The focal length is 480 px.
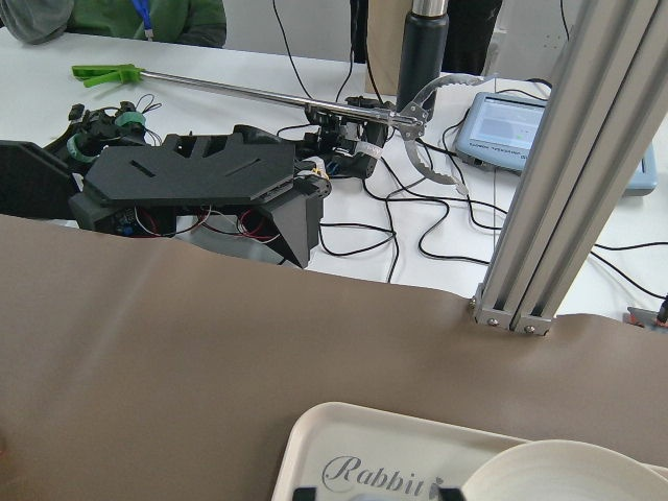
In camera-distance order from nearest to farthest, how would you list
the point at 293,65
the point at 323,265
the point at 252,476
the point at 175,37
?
the point at 252,476
the point at 323,265
the point at 293,65
the point at 175,37

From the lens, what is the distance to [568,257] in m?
0.375

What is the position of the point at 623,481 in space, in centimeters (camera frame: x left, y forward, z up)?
(-20.2, 33.6, -16.3)

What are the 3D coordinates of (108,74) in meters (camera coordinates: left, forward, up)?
(0.451, 0.957, 0.346)

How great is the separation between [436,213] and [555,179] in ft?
1.265

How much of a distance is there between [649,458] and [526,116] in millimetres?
631

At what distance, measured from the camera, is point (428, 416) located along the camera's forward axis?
0.387 m

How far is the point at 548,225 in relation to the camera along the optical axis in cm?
35.5

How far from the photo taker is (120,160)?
0.593m

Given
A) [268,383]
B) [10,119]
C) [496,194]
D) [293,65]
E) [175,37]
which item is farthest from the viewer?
[175,37]

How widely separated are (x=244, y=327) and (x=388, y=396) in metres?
0.145

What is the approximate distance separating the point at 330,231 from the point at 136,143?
0.998ft

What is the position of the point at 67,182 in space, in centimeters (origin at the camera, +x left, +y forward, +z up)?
(33.4, 60.1, 8.3)

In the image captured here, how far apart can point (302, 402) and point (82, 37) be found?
113.7cm

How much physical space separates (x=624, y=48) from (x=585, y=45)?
2.0 centimetres

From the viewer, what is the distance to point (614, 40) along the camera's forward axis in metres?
0.263

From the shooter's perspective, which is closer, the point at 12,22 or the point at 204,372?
the point at 204,372

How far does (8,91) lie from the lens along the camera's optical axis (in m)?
0.966

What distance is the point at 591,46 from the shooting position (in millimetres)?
268

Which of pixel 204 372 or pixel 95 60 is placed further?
pixel 95 60

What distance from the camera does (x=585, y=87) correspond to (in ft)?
0.933

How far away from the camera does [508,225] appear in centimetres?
37.1
